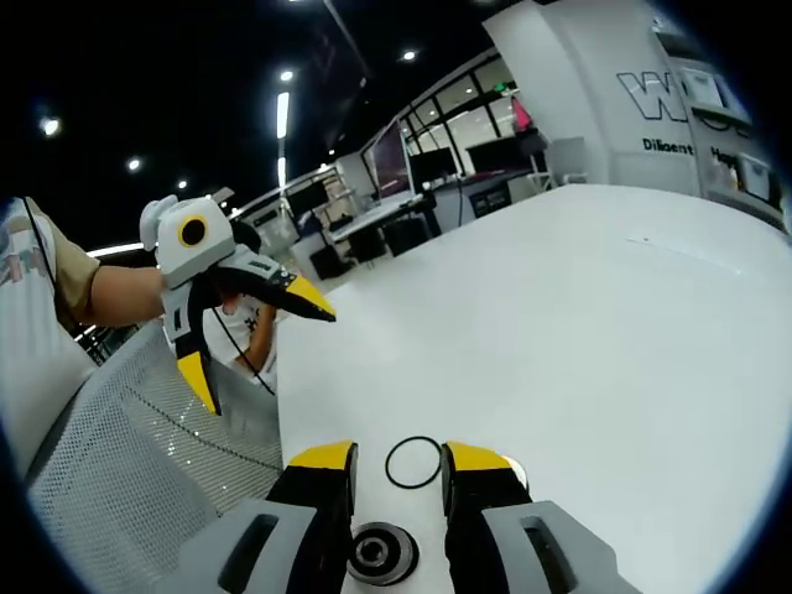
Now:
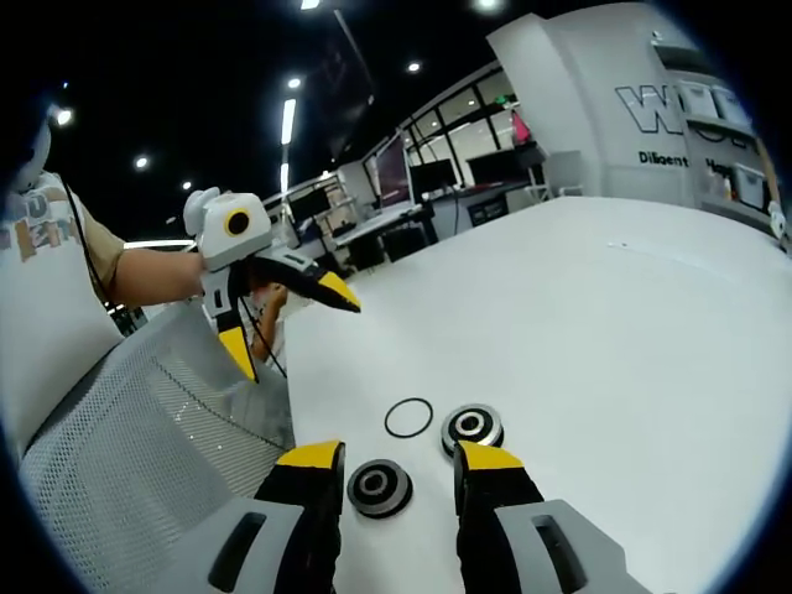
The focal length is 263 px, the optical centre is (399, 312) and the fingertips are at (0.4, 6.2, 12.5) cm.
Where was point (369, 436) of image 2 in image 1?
[367, 483]
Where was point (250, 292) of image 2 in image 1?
[221, 305]
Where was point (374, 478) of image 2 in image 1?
[372, 546]
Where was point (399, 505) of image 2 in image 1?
[403, 575]
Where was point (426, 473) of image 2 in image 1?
[429, 529]
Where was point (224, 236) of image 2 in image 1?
[180, 249]
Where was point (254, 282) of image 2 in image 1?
[223, 294]
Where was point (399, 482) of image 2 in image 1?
[402, 551]
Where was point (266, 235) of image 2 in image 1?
[227, 242]
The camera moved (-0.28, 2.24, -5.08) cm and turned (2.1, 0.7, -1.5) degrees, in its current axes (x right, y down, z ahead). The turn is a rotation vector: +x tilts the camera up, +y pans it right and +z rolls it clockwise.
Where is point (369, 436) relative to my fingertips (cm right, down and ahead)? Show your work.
Same point in image 1: (367, 483)
Lens distortion: too large to triangulate
Depth ≈ 20.4 cm
Right of the camera ≈ -2.5 cm
Down from the camera ≈ 10.5 cm
Offset = (right, down, depth) − fingertips = (-2.5, 10.5, 20.4) − (0.4, 6.2, 12.5) = (-2.9, 4.3, 7.9) cm
Between the fingers? no
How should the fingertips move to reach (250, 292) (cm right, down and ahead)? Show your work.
Same point in image 1: (221, 305)
Lens distortion: too large to triangulate
Depth ≈ 26.2 cm
Right of the camera ≈ -16.8 cm
Down from the camera ≈ -2.3 cm
Offset = (right, down, depth) − fingertips = (-16.8, -2.3, 26.2) − (0.4, 6.2, 12.5) = (-17.2, -8.5, 13.7) cm
Between the fingers? no
